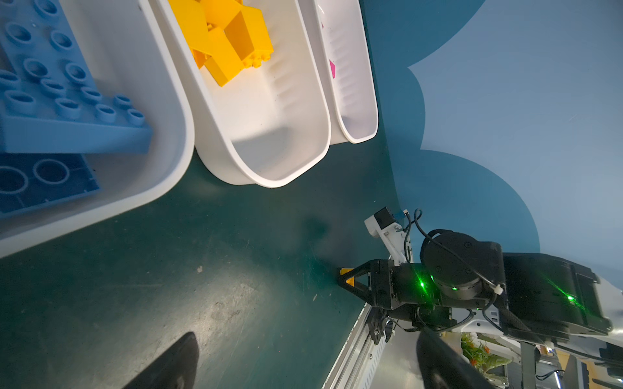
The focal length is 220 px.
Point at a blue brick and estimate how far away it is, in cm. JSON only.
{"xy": [53, 119], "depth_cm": 10.9}
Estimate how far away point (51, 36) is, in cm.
12.2
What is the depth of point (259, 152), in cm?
25.8
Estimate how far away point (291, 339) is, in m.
0.290
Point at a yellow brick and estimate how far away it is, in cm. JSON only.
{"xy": [245, 30], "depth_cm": 21.3}
